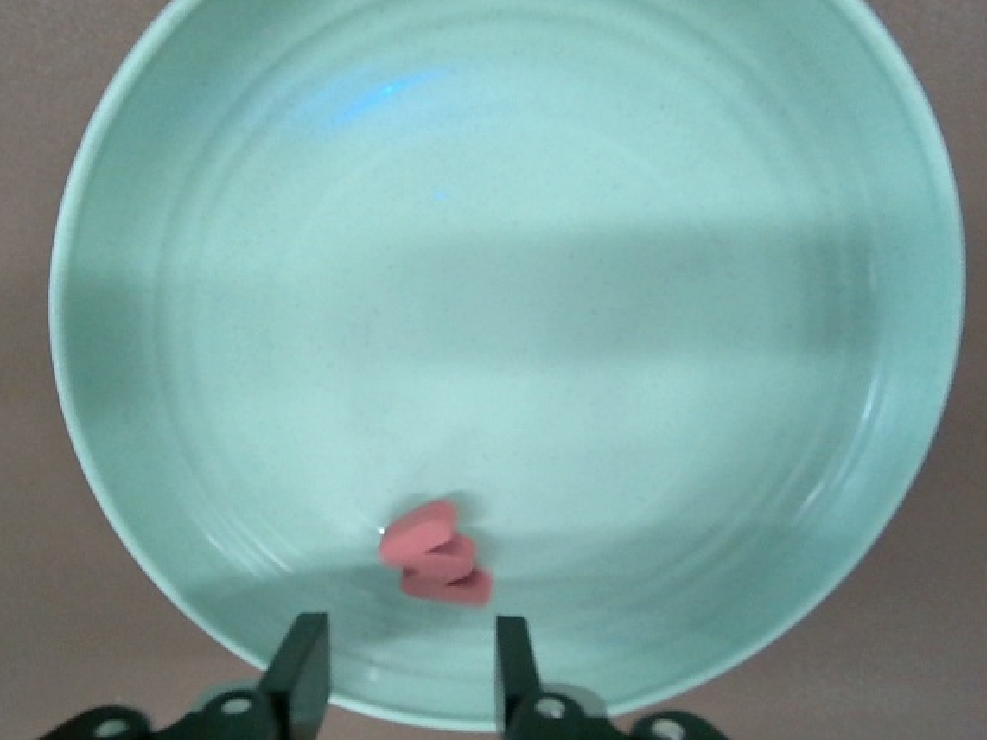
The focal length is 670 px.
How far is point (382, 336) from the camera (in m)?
0.166
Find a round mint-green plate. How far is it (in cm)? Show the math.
Location: (595, 270)
Edges: (56, 362), (953, 362)
Apparent size = 953 - 56 = 897 px
Actual size ≈ 19.5 cm
Distance = focal length × actual size / apparent size = 670 × 19.5 / 897 = 14.6 cm
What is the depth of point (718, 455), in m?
0.176
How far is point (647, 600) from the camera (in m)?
0.190
